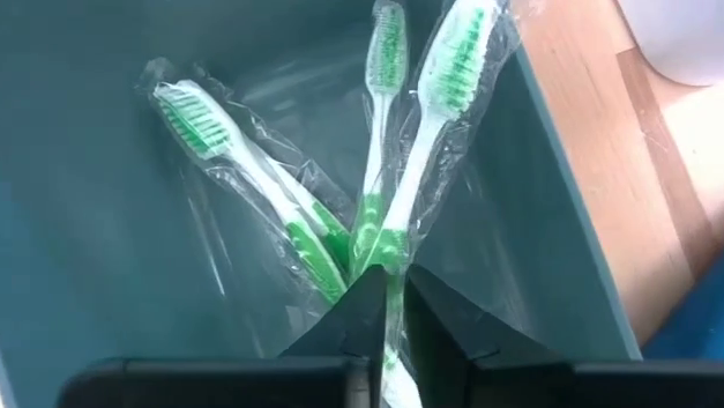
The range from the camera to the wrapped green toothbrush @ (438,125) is one hundred three millimetres.
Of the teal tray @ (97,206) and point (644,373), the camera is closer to point (644,373).
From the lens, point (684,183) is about one hundred forty-seven millimetres away.
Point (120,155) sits one hundred twenty-five millimetres from the camera.
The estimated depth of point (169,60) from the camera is one hundred thirty millimetres.
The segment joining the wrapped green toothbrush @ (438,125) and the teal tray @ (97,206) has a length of one hundred three millimetres.
